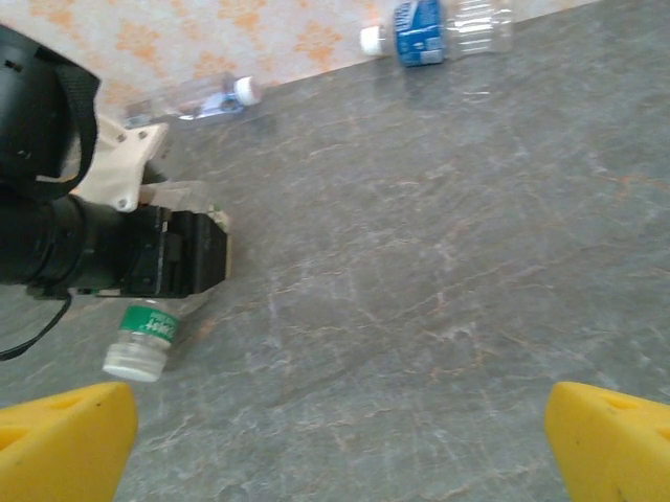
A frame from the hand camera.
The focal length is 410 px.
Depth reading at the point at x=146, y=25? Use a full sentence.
From the lens, the point at x=146, y=25 is about 487 mm away.
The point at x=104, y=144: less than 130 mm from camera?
No.
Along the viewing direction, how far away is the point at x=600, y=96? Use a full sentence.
From where the picture was taken, the point at x=600, y=96 is about 371 mm away.
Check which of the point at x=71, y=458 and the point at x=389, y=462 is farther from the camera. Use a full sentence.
Of the point at x=71, y=458 and the point at x=389, y=462, the one with the larger depth is the point at x=389, y=462.
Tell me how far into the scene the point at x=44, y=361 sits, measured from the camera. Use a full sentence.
Seen from the camera, the point at x=44, y=361 lies at a depth of 378 mm.
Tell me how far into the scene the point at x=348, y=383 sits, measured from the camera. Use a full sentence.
From where the picture was taken, the point at x=348, y=383 is about 287 mm away.
